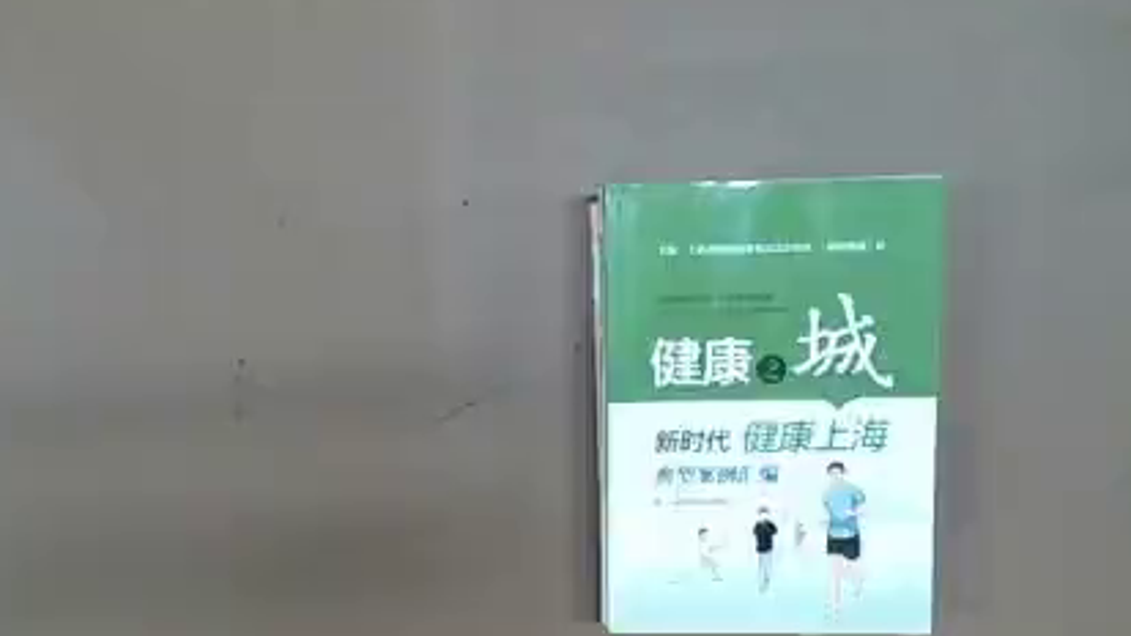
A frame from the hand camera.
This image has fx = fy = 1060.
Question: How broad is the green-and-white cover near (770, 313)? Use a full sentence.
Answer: Side to side, the width of the green-and-white cover near (770, 313) is about 17.4 centimeters.

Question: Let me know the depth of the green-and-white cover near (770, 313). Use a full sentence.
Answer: In camera coordinates, the green-and-white cover near (770, 313) has a depth of 54.7 centimeters.

